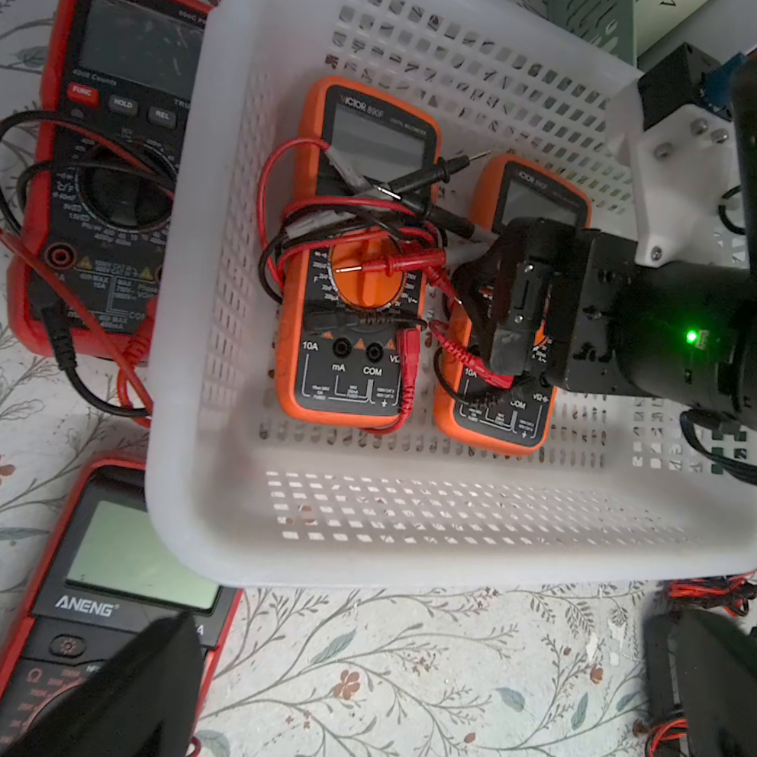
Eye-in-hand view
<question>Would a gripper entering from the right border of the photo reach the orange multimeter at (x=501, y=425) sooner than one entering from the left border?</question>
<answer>Yes</answer>
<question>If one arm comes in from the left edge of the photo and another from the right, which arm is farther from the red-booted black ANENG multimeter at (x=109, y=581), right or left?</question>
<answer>Right</answer>
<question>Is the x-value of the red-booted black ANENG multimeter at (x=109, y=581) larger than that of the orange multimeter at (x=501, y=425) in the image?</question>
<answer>No</answer>
